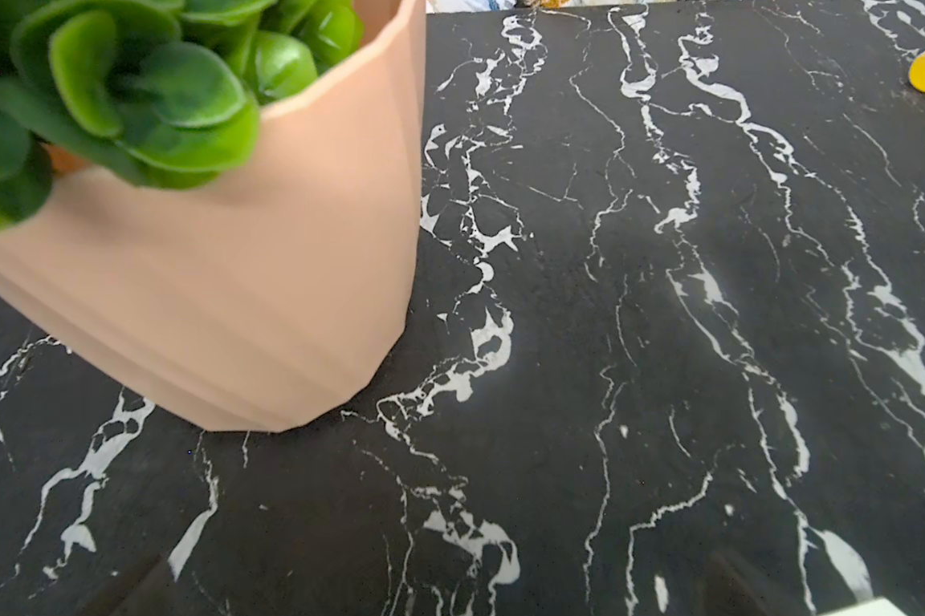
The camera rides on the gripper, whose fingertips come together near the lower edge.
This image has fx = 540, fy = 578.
| the peach pot at column 230, row 223 range from camera | 104 millimeters |
| TCP line-up move for the peach pot at column 230, row 223 | left 41 millimeters, then up 50 millimeters |
